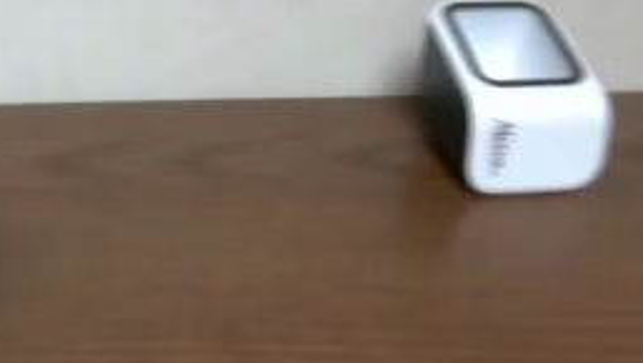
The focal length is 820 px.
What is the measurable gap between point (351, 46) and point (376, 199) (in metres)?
0.162

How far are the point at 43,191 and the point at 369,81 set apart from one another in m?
0.273

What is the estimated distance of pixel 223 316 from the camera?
1.283 ft

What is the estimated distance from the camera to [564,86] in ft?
1.685

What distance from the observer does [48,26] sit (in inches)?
22.12

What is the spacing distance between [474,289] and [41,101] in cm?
34.3

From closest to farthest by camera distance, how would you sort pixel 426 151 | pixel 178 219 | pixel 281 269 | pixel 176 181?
pixel 281 269
pixel 178 219
pixel 176 181
pixel 426 151

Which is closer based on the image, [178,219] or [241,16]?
[178,219]

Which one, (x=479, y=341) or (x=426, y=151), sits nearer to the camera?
(x=479, y=341)

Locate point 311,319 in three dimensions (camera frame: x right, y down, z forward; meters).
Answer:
(-0.006, 0.067, 0.397)

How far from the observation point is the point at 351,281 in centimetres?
42.9

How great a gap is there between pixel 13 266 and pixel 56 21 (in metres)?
0.224

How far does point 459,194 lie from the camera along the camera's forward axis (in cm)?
52.4

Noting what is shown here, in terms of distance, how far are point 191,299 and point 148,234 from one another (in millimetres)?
64

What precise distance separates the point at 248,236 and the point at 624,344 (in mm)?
195

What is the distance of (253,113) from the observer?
601mm

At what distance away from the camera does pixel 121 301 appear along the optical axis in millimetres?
392

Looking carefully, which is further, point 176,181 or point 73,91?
point 73,91

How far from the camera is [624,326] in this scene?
41.9 cm

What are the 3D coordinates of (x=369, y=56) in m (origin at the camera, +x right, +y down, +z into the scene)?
(0.033, -0.093, 0.632)

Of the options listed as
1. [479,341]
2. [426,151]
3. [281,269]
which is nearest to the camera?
[479,341]

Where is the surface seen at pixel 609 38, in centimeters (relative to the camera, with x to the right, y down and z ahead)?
(21.6, -10.8, 67.2)

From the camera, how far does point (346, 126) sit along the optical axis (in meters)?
0.596
